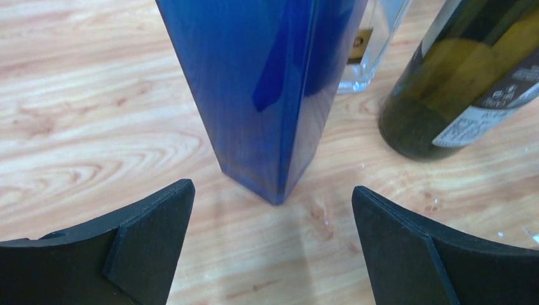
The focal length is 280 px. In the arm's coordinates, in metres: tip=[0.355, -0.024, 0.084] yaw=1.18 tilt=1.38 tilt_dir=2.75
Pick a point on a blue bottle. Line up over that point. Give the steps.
Blue bottle: pixel (262, 49)
Going straight down, the gripper lands at: (274, 223)
Error right in the picture ≈ -0.002 m
Error up in the picture ≈ 0.012 m
Picture right, in the arm's axes = (cos(yaw), sin(yaw)) = (cos(1.18), sin(1.18)) = (0.381, 0.925)
Picture up, in the arm's axes = (-sin(yaw), cos(yaw)) = (-0.925, 0.381)
Move = error right · picture right + error up · picture up = -0.002 · (0.381, 0.925) + 0.012 · (-0.925, 0.381) = (-0.012, 0.003) m
Goal = tip + move = (0.355, -0.024) + (-0.012, 0.003) = (0.343, -0.021) m
Distance to move = √((-0.012)² + 0.003²) = 0.012 m
Already lined up (within 0.02 m)? 0.012 < 0.02, so yes
